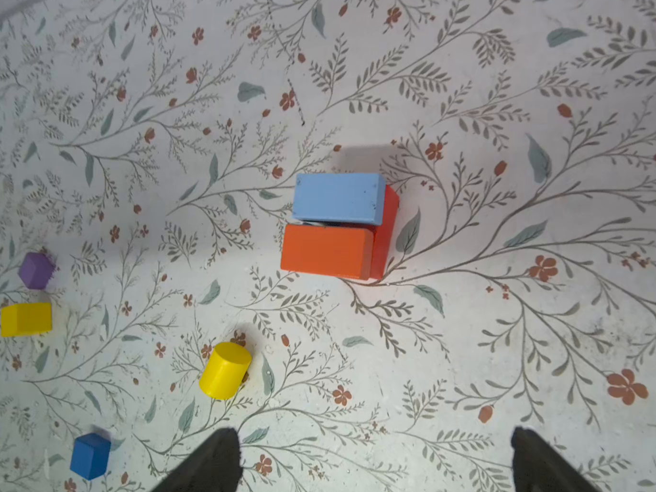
### Seen from the camera, does reaching the blue cube @ (90, 447) from its left put the hand between the yellow cylinder @ (231, 359) and the blue cube @ (90, 447)?
no

### Panning a tight window horizontally from the blue cube @ (90, 447) toward the yellow cylinder @ (231, 359): is that a pan to the right or left?
right

